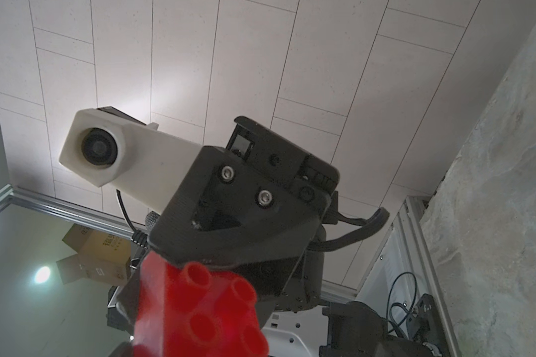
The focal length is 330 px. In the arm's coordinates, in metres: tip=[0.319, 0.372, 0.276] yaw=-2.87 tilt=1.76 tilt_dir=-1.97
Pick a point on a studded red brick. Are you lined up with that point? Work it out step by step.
Studded red brick: at (201, 340)
Going straight down, the gripper lands at: (258, 355)
Gap right in the image ≈ 0.000 m
Gap up in the image ≈ -0.006 m, ignoring height (the point only appears above the landing spot because of the viewpoint)
Image right, in the arm's axes = (cos(yaw), sin(yaw)) = (cos(-2.87), sin(-2.87)) = (-0.963, -0.268)
Image up, in the arm's axes = (-sin(yaw), cos(yaw)) = (0.268, -0.963)
Move = gap right × image right + gap up × image up = 0.000 × (-0.963, -0.268) + (-0.006) × (0.268, -0.963) = (-0.002, 0.006) m
Target = tip + move = (0.319, 0.372) + (-0.002, 0.006) = (0.317, 0.378) m
Length of the move = √((-0.002)² + 0.006²) = 0.006 m
Lined up (within 0.02 m)? 0.006 < 0.02, so yes
